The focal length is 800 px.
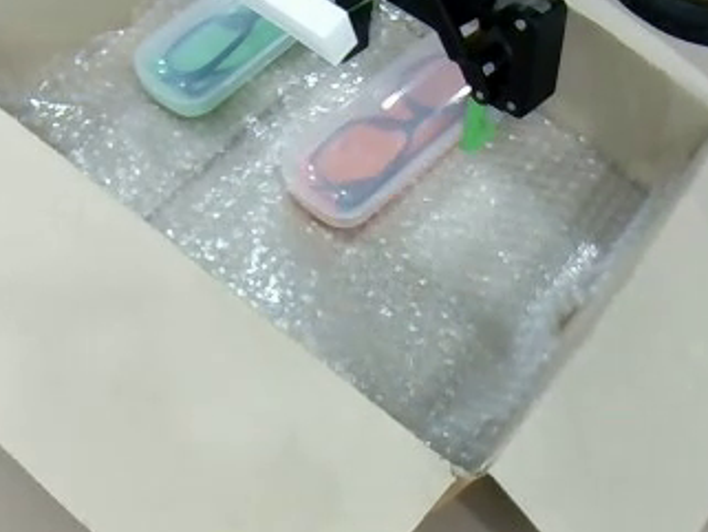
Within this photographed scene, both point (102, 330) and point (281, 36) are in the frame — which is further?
point (281, 36)

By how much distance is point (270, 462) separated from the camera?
12.64 inches

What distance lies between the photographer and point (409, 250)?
1.493 feet

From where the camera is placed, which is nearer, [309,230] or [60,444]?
[60,444]

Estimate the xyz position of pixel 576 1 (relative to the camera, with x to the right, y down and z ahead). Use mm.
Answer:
(129, -154, 435)

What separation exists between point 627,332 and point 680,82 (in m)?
0.16

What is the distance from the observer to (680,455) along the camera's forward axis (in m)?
0.35

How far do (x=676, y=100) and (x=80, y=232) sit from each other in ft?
1.07

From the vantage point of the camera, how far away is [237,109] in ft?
1.58

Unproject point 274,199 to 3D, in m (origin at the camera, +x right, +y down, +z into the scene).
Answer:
(-0.045, -0.039, 0.460)

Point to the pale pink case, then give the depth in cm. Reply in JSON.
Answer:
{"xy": [376, 151], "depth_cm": 47.8}

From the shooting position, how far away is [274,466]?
321mm

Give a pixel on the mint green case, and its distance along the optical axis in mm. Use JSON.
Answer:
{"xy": [212, 56], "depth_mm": 472}

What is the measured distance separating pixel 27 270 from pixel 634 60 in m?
0.34

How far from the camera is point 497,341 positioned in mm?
434

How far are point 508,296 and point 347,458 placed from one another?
171 mm

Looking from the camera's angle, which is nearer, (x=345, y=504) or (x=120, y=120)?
(x=345, y=504)

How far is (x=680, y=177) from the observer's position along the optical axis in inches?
16.68

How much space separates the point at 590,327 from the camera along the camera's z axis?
13.44 inches
